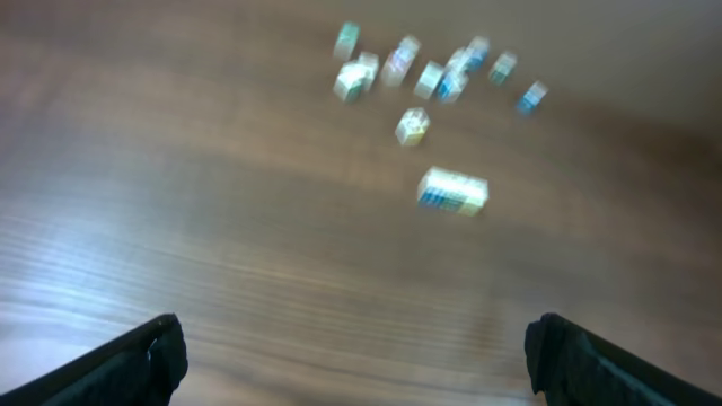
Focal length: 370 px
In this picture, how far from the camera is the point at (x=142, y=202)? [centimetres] Roughly 39.5cm.
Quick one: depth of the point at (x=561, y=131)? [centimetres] Roughly 70.5cm.
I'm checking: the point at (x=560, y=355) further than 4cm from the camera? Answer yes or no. Yes.
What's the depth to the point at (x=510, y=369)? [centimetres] Roughly 42.8cm.
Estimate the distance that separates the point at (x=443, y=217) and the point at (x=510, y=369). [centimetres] Roughly 20.4cm.
